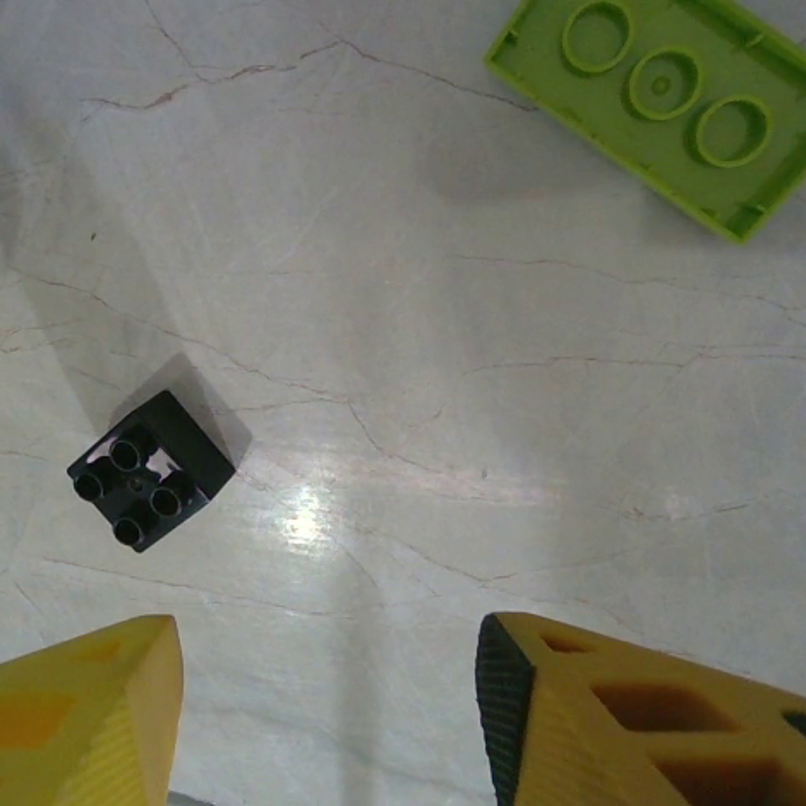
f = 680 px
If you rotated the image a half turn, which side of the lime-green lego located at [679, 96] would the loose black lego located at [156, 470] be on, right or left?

Right.

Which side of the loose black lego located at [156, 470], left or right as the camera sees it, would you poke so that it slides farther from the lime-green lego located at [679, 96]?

Right.

